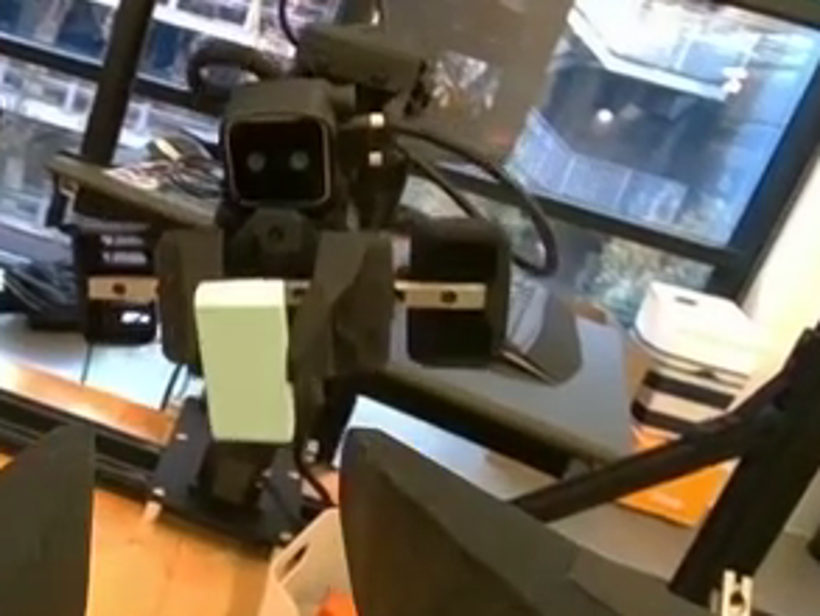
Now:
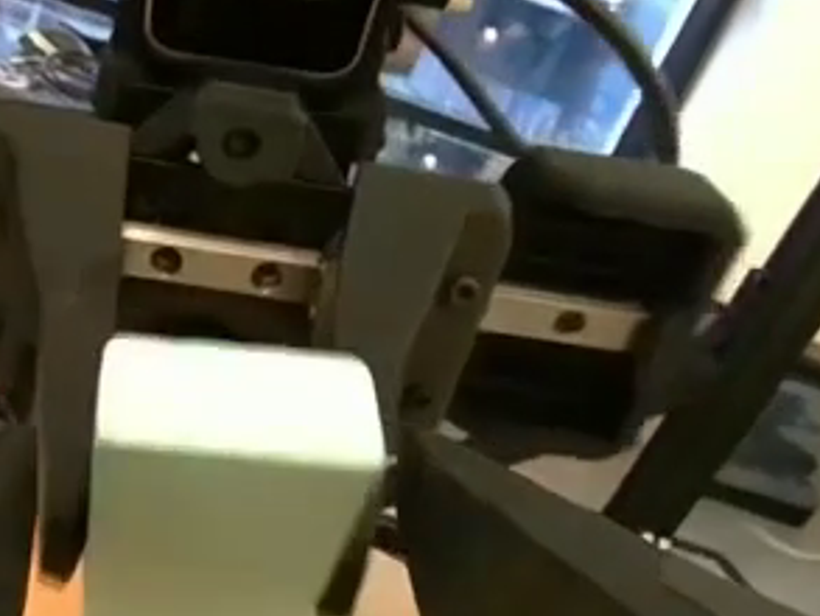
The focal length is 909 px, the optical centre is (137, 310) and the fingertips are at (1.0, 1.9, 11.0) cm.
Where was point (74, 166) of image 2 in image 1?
[203, 254]
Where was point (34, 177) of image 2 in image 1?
[187, 262]
